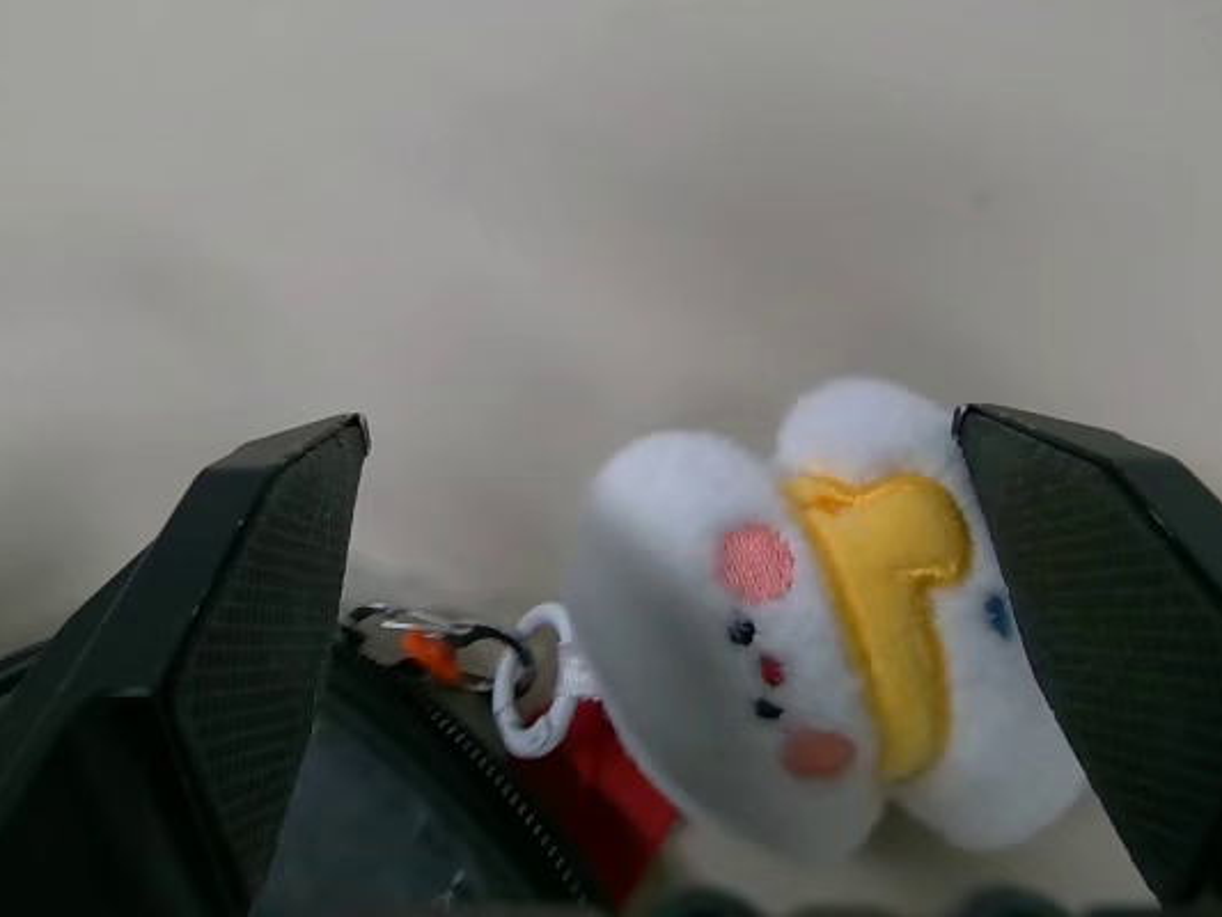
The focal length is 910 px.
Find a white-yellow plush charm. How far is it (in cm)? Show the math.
Position in the image: (821, 620)
Opposite edges: (734, 443), (873, 827)
Size in the image = √((873 - 734)² + (827 - 443)²) = 408 px
True size ≈ 5.0 cm
Depth = focal length × true size / size in the image = 910 × 5.0 / 408 = 11.2 cm
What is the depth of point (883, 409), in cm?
12.4
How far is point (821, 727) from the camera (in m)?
0.108
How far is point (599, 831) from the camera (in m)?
0.129
